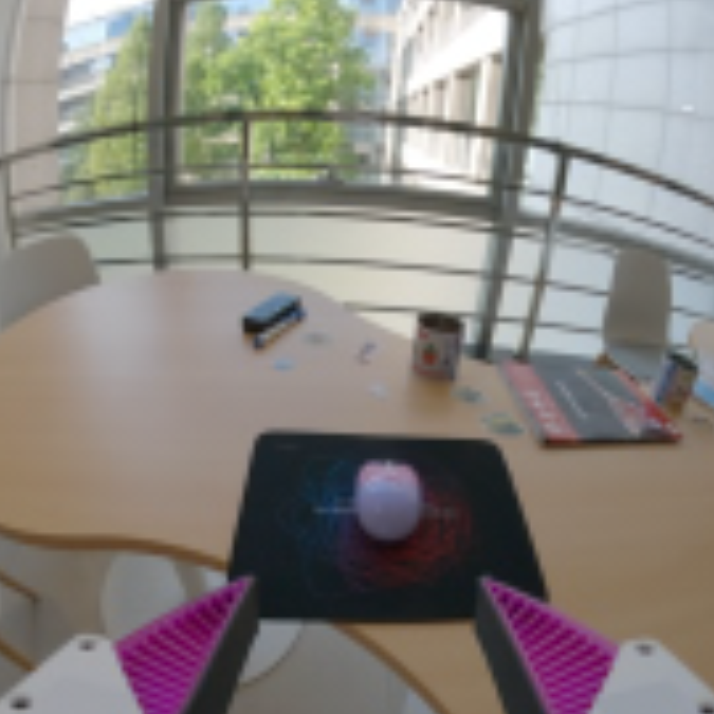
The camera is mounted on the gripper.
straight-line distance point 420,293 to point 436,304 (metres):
0.09
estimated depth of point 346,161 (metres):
1.80
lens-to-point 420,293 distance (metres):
2.07
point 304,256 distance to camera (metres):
1.98
